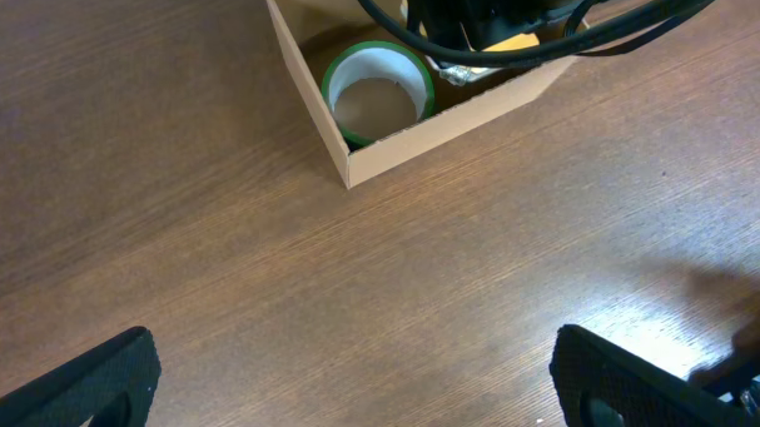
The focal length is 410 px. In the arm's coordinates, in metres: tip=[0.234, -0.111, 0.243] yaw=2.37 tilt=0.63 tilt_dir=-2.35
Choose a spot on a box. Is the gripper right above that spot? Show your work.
Box: pixel (322, 20)
Going straight down, the gripper lands at: (356, 295)
Gap right in the image ≈ -0.032 m
Gap up in the image ≈ 0.230 m
Image right, in the arm's axes = (cos(yaw), sin(yaw)) = (cos(2.37), sin(2.37)) = (-0.717, 0.697)
Image up, in the arm's axes = (-sin(yaw), cos(yaw)) = (-0.697, -0.717)
Move = gap right × image right + gap up × image up = -0.032 × (-0.717, 0.697) + 0.230 × (-0.697, -0.717) = (-0.137, -0.187) m
Target = tip + move = (0.234, -0.111) + (-0.137, -0.187) = (0.097, -0.298) m
Distance to move = √((-0.137)² + (-0.187)²) = 0.232 m
Lined up (within 0.02 m)? 0.232 ≥ 0.02, so no
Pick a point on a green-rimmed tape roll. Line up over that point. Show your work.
Green-rimmed tape roll: pixel (374, 59)
Going straight down, the gripper lands at: (356, 295)
Gap right in the image ≈ 0.013 m
Gap up in the image ≈ 0.199 m
Image right, in the arm's axes = (cos(yaw), sin(yaw)) = (cos(2.37), sin(2.37)) = (-0.717, 0.697)
Image up, in the arm's axes = (-sin(yaw), cos(yaw)) = (-0.697, -0.717)
Move = gap right × image right + gap up × image up = 0.013 × (-0.717, 0.697) + 0.199 × (-0.697, -0.717) = (-0.148, -0.134) m
Target = tip + move = (0.234, -0.111) + (-0.148, -0.134) = (0.086, -0.245) m
Distance to move = √((-0.148)² + (-0.134)²) = 0.200 m
Lined up to begin with (within 0.02 m)? 0.200 ≥ 0.02, so no
